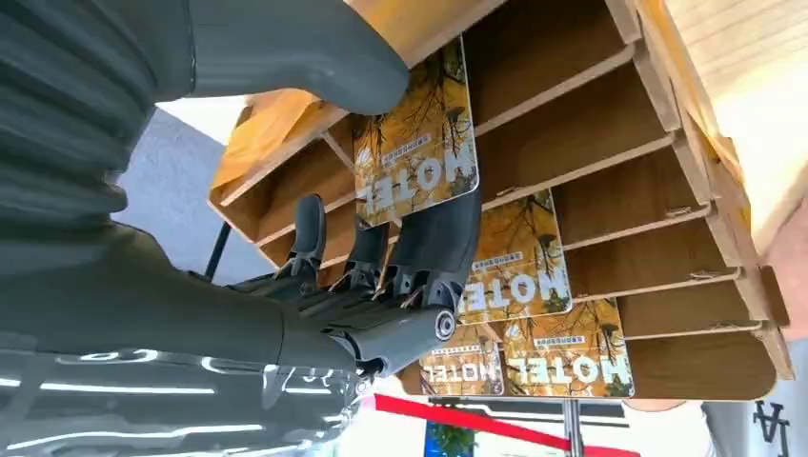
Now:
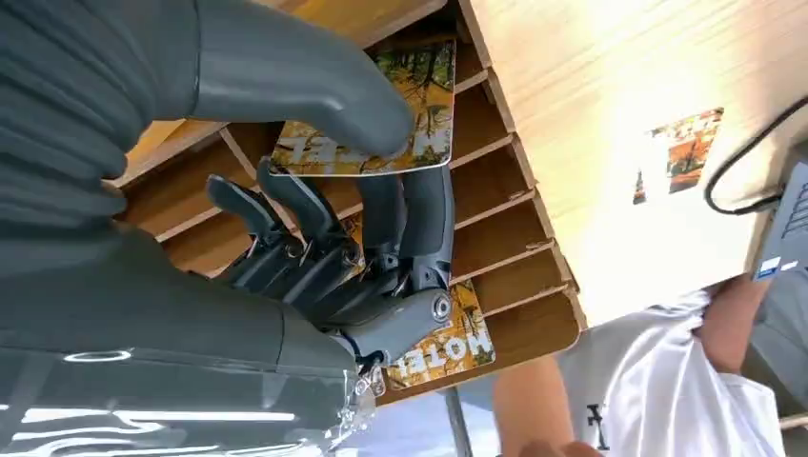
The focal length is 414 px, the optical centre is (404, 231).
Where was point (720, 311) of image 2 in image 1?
out of view
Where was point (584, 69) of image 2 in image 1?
out of view
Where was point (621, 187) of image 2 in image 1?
out of view
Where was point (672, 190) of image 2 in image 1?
out of view
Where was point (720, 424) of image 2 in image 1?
out of view
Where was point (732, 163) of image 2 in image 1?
out of view
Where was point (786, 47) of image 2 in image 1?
out of view
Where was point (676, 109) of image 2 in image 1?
out of view
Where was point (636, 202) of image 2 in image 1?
out of view
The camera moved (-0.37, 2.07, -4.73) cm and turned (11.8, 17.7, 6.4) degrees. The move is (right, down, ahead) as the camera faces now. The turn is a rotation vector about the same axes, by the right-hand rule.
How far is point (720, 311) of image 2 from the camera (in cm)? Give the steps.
Match in image 1: out of view, so can't triangulate
Estimated depth ≈ 72.9 cm
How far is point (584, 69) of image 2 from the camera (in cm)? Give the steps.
Match in image 1: out of view, so can't triangulate
Estimated depth ≈ 23.9 cm
